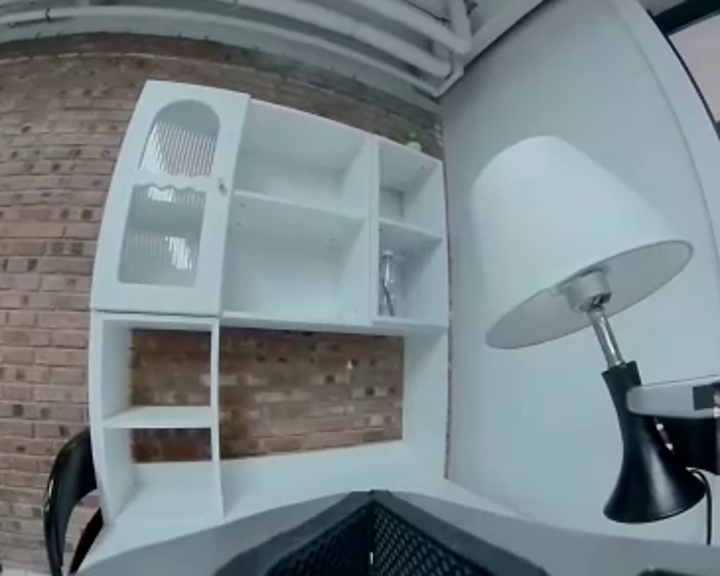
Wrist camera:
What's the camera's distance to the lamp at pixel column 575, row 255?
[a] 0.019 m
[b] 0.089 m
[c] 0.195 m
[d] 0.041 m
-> [c] 0.195 m
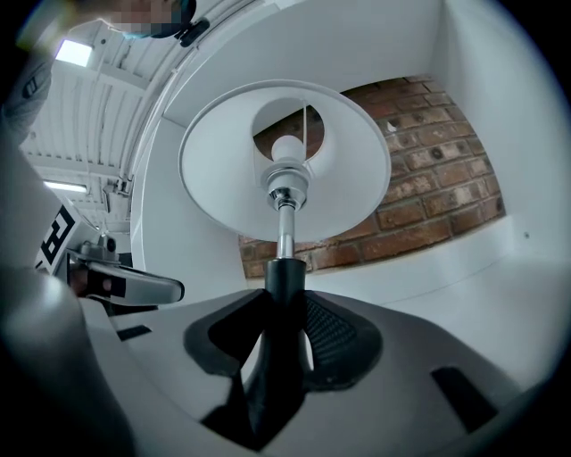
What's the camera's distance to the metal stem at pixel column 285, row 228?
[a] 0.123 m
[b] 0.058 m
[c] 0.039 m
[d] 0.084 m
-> [a] 0.123 m
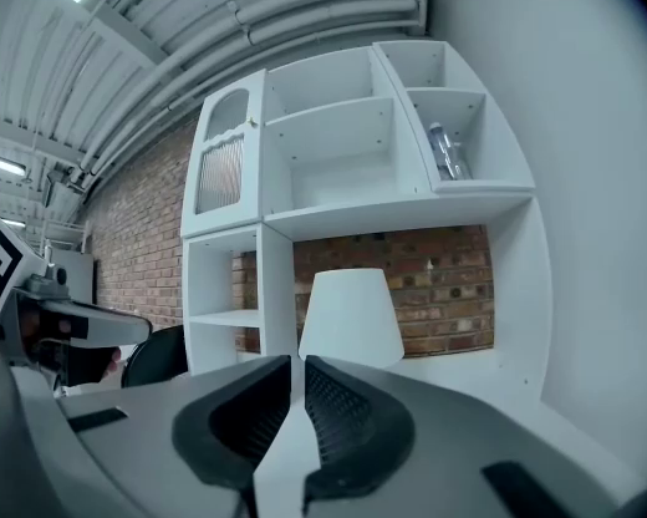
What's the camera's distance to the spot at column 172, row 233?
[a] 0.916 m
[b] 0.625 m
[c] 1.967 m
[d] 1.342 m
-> [a] 0.916 m
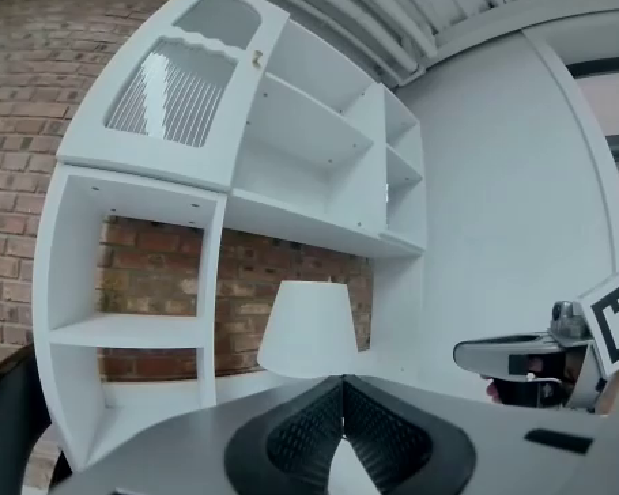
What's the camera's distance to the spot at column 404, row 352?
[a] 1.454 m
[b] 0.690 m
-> [b] 0.690 m
